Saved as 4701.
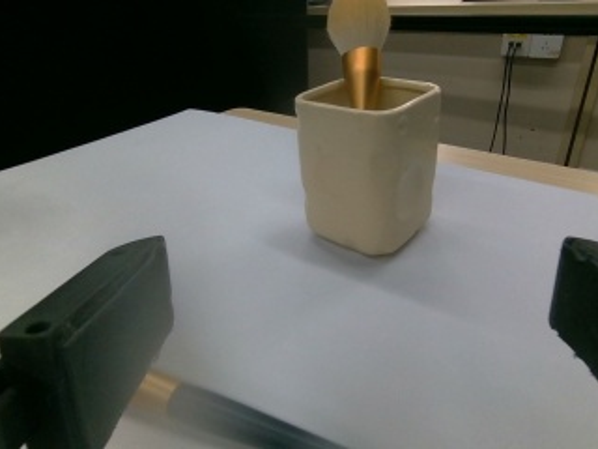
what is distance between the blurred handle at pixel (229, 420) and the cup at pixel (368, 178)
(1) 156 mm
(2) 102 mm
1
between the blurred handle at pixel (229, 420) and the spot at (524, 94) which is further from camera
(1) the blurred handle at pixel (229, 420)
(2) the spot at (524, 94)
2
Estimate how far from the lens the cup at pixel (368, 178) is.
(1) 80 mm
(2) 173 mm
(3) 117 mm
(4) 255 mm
4
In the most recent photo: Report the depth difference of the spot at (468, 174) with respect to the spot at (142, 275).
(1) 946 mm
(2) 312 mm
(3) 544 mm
2
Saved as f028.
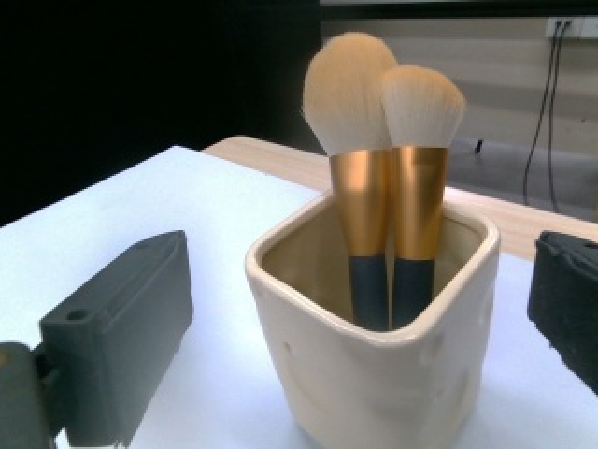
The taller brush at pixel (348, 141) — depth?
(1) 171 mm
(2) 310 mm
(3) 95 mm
1
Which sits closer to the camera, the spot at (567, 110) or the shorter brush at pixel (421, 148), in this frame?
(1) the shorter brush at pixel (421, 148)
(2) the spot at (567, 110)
1
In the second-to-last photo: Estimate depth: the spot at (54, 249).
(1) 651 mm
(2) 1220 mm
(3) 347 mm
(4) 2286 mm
3
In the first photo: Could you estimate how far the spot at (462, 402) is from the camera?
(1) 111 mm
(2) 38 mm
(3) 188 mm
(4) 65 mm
3
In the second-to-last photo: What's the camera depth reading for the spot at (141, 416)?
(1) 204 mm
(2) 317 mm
1
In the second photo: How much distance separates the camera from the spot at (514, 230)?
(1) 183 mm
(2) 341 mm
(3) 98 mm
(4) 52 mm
2
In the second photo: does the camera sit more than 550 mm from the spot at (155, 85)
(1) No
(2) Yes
2
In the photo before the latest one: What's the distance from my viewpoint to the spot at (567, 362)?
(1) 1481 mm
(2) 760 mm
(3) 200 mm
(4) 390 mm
3
